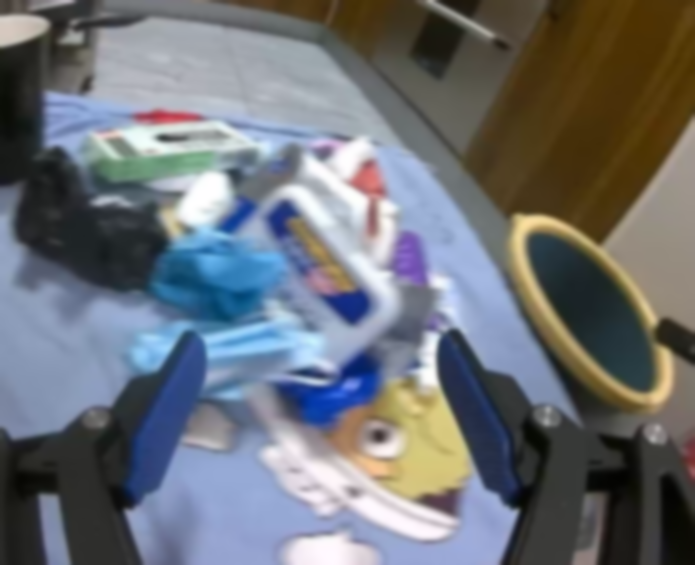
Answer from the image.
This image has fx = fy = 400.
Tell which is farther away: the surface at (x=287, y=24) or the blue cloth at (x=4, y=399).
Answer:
the surface at (x=287, y=24)
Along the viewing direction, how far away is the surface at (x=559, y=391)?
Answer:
28.6 centimeters
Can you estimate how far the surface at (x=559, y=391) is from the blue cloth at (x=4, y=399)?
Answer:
37.2 centimeters
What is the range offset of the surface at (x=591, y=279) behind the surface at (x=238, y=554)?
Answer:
32.4 centimeters
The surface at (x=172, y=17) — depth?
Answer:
121.0 centimeters
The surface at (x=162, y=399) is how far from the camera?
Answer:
8.1 centimeters
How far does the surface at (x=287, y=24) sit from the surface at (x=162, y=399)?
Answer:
175.0 centimeters
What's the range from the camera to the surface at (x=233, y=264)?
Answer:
17.8 centimeters
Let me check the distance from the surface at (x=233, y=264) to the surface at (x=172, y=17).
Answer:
159.0 centimeters
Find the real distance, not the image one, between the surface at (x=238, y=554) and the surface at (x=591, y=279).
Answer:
50.9 centimeters
